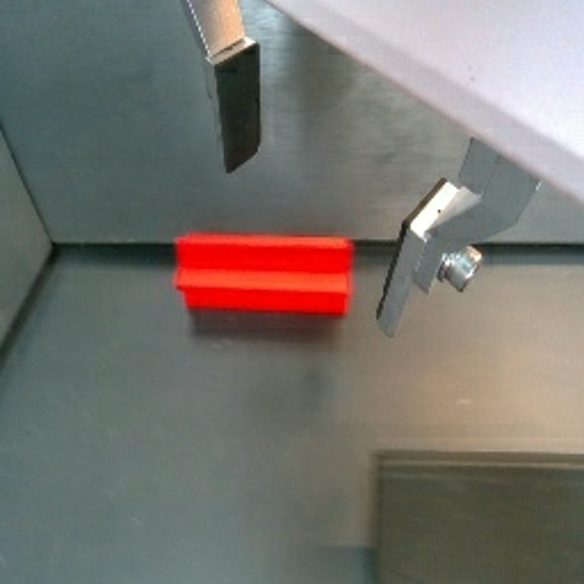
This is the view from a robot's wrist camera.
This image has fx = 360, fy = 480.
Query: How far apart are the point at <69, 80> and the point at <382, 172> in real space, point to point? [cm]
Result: 21 cm
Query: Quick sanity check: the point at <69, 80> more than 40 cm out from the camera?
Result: no
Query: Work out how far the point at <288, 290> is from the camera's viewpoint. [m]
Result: 0.20 m
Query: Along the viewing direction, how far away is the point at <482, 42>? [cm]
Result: 6 cm
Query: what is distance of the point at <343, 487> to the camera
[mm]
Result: 166 mm
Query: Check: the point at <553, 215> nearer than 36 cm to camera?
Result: yes
